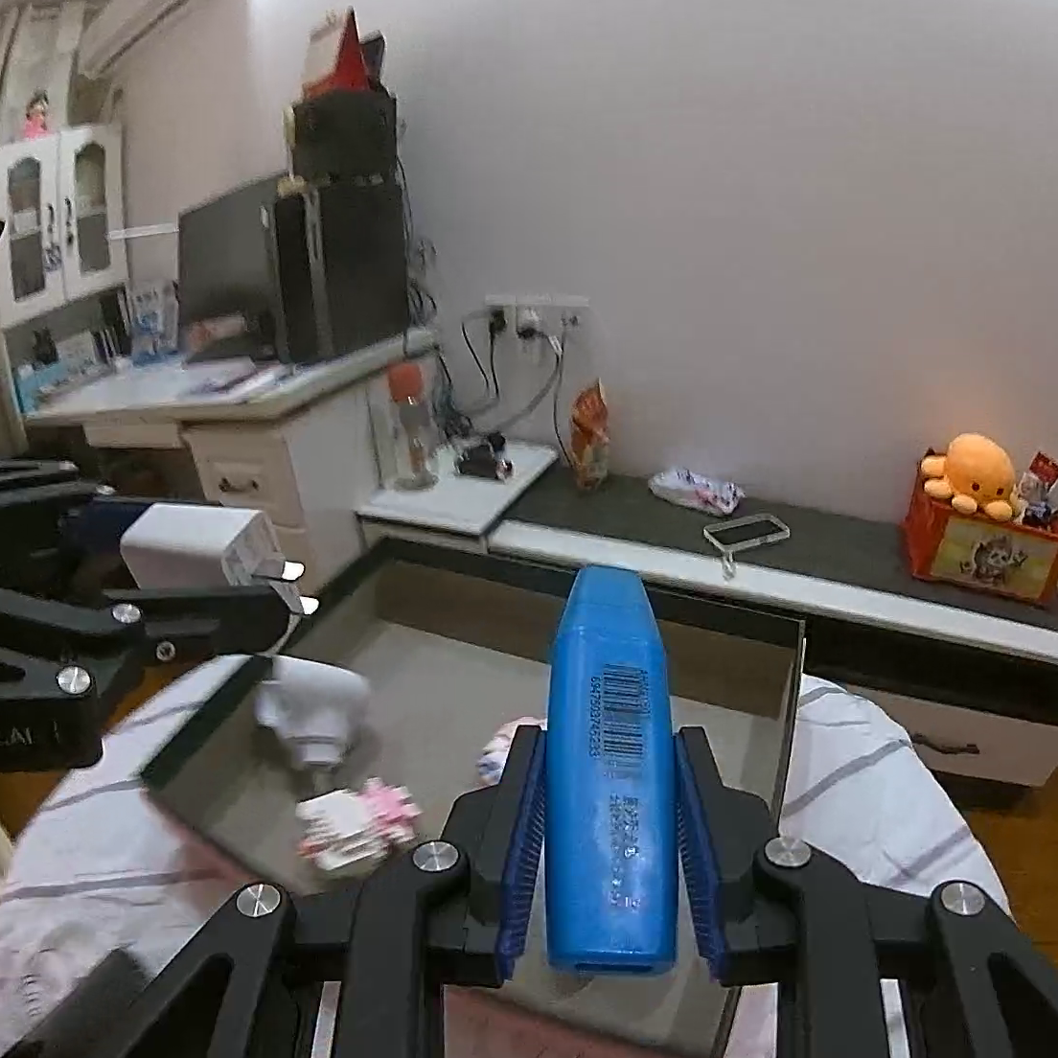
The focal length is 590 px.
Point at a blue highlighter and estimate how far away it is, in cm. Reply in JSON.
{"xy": [609, 834], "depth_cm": 9.5}
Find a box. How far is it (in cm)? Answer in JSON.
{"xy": [1019, 561], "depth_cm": 92.7}
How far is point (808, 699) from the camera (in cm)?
34.1
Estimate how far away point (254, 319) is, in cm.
125.3
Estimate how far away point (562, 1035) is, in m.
0.158
